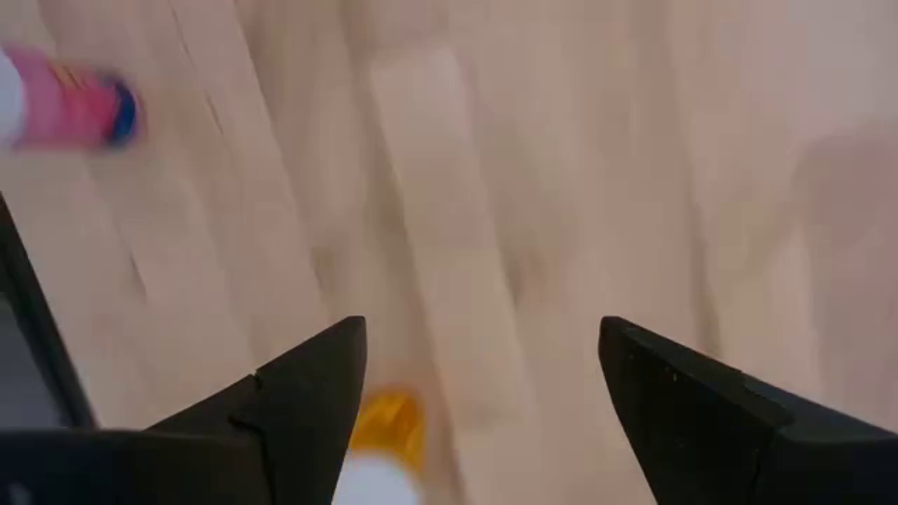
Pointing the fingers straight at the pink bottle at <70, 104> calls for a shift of 15.9cm left and 5.0cm up.
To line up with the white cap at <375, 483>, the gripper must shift left.
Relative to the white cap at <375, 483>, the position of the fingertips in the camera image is higher.
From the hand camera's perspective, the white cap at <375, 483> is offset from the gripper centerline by 8.2cm down.
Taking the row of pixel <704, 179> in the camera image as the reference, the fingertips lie below it.
